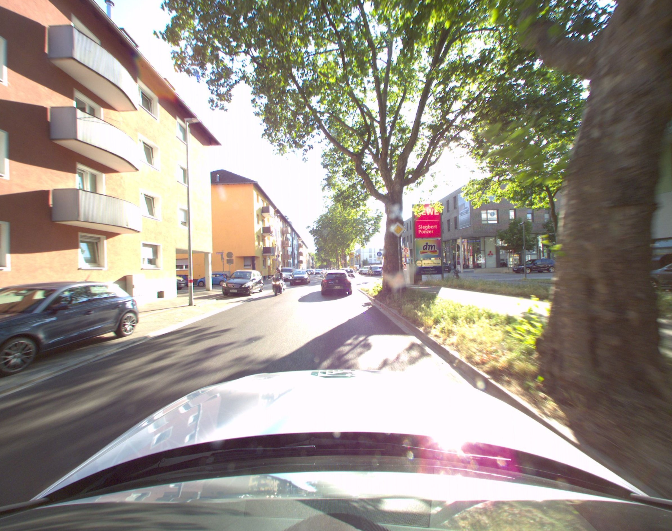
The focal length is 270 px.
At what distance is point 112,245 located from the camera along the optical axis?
11.5 metres

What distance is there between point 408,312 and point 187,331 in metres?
6.01

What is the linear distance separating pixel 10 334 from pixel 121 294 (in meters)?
2.59

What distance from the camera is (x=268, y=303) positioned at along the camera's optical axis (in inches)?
498

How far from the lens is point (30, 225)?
8.40 meters

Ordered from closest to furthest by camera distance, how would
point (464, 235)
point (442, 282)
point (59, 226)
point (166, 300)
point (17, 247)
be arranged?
1. point (17, 247)
2. point (59, 226)
3. point (166, 300)
4. point (442, 282)
5. point (464, 235)

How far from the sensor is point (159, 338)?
6610mm

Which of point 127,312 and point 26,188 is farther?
point 26,188

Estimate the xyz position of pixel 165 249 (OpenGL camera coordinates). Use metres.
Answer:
(-9.71, 0.87, -15.33)

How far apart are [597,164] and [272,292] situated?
18.3m

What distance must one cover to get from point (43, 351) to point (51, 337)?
0.85 ft

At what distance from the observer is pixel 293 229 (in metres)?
72.1

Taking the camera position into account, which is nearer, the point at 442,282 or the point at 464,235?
the point at 442,282

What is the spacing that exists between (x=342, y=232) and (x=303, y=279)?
94.5ft

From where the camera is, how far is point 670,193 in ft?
55.1

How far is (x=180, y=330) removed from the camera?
7.44m

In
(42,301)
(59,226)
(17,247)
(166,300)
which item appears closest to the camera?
(42,301)

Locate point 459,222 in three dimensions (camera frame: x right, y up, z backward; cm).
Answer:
(1906, 659, -4267)

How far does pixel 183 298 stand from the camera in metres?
15.4

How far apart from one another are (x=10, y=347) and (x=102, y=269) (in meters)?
8.03

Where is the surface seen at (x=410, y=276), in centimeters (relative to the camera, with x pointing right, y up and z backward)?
(549, -77, -2029)

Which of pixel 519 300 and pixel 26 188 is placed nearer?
pixel 519 300

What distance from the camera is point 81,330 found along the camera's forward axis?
5537mm
